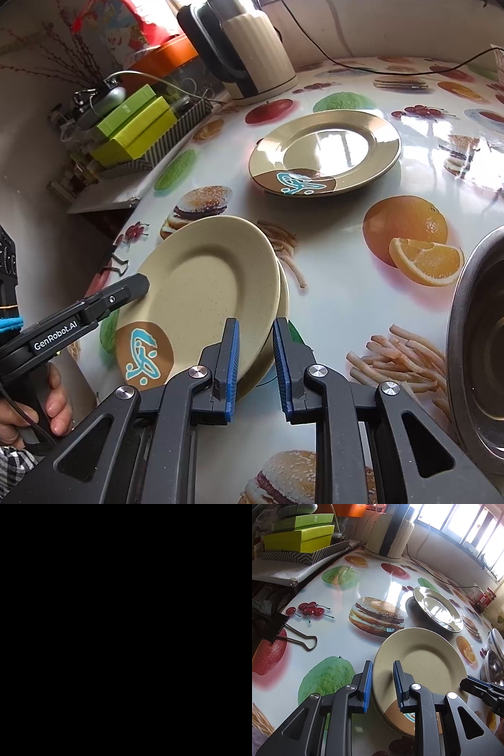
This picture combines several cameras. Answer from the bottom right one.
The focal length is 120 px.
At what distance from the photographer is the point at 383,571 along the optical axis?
0.31 meters

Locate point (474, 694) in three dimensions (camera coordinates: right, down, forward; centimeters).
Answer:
(13.1, 8.8, 10.4)

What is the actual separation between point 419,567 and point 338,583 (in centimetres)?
40.0

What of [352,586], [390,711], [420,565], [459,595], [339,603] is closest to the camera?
[390,711]

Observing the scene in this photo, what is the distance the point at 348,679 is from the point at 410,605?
19.0cm

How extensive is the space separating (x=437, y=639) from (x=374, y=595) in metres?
0.14

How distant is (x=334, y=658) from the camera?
13.8 cm

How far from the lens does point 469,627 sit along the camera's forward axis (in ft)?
0.95

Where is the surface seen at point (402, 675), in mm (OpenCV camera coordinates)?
(20, 37, 90)

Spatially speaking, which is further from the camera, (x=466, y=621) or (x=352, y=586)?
(x=466, y=621)

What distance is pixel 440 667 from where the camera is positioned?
14.7cm

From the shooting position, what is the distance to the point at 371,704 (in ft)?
0.39

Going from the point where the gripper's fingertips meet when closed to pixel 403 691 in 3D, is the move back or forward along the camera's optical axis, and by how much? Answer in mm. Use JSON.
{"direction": "back", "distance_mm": 60}

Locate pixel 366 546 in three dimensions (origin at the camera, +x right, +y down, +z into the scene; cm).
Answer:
(-4.7, -31.6, 36.9)

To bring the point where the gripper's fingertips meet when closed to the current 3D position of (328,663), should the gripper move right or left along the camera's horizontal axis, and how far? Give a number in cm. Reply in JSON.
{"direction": "left", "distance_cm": 6.4}

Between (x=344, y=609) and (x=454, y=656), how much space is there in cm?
19.1

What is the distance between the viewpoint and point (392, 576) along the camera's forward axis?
303mm

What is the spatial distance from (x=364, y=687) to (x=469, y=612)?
47.1cm

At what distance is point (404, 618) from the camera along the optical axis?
0.21 meters

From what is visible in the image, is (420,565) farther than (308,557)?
Yes

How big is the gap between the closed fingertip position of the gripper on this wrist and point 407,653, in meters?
0.04

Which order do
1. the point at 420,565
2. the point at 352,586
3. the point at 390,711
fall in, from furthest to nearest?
the point at 420,565, the point at 352,586, the point at 390,711

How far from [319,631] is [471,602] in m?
0.68

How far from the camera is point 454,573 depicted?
543mm

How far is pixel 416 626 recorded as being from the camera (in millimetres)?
211

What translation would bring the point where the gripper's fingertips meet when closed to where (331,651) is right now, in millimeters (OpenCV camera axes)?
(-63, -12, 13)

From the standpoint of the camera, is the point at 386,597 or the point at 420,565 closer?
the point at 386,597
